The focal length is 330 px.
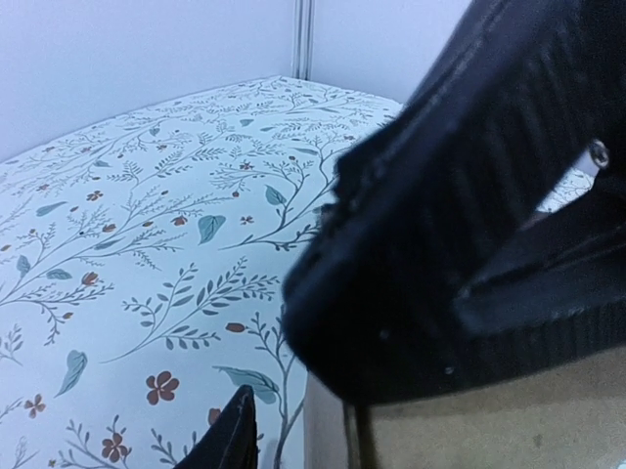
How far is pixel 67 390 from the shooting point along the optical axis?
11.6 centimetres

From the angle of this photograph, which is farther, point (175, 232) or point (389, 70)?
point (389, 70)

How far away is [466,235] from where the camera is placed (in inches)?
0.98

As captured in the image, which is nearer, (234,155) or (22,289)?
(22,289)

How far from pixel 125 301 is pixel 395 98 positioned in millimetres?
597

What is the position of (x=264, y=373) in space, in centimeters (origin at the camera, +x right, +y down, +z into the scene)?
(-2.1, 6.5, 14.0)

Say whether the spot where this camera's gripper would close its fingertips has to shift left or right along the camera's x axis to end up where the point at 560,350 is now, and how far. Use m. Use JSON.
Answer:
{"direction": "right", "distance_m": 0.027}

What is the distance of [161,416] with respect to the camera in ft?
0.382

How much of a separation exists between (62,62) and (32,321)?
388mm

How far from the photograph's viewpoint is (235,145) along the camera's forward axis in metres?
0.344

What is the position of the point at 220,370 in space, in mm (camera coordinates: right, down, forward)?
(-41, 64, 139)

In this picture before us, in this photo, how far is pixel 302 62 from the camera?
27.20 inches

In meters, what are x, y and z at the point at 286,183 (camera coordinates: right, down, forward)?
(-0.021, -0.040, 0.281)

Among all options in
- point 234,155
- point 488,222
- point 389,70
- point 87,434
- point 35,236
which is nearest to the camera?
point 488,222

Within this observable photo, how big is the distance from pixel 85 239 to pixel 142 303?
0.086 meters

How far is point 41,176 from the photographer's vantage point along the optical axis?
0.280 meters

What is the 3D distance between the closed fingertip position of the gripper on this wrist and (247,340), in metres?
0.069

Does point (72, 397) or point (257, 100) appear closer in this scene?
point (72, 397)

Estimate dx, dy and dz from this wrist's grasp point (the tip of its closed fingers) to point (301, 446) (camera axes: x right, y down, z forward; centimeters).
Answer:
(-0.4, 3.3, 2.1)

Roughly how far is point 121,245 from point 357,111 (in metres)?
0.384

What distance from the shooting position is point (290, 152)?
33.2 cm

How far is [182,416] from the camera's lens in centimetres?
11.8

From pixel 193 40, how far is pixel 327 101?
0.257m

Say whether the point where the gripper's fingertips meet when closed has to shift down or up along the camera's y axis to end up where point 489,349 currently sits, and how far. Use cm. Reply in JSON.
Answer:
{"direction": "up", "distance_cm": 4.1}

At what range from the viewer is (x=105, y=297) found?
0.165 meters

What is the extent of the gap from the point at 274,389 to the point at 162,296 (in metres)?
0.083

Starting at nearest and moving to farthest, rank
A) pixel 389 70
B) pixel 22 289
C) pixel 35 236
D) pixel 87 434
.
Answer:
pixel 87 434
pixel 22 289
pixel 35 236
pixel 389 70
